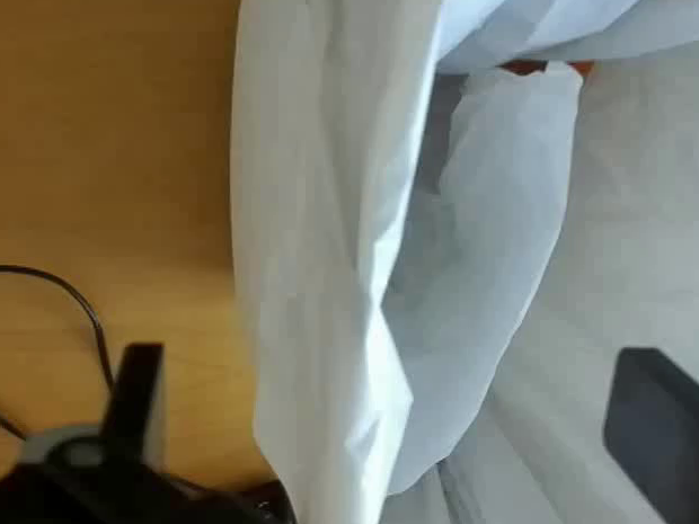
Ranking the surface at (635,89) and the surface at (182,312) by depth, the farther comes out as the surface at (182,312).
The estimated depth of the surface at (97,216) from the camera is 448 millimeters.
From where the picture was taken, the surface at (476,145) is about 336 millimeters away.
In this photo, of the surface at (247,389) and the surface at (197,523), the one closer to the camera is the surface at (197,523).
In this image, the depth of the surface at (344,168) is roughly 185 millimeters.
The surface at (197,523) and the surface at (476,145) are 265 millimeters apart.
